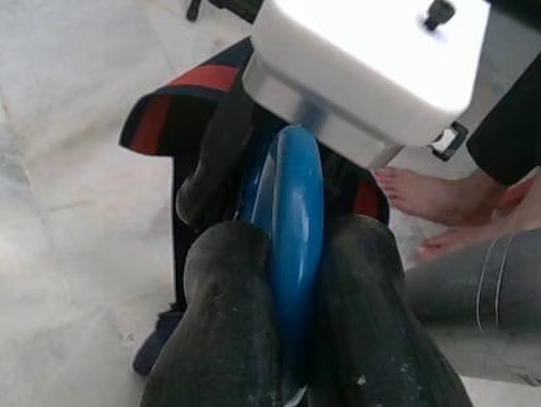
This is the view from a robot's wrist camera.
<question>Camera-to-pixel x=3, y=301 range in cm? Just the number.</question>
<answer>73.3</answer>
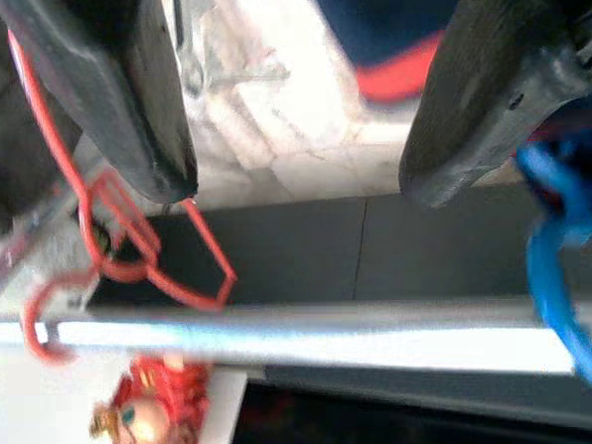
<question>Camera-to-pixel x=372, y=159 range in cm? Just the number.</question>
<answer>108.2</answer>
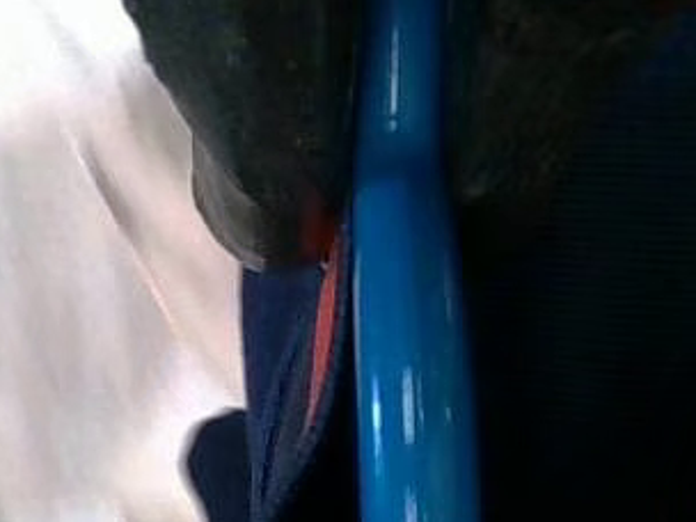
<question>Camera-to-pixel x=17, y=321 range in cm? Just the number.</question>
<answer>79.9</answer>
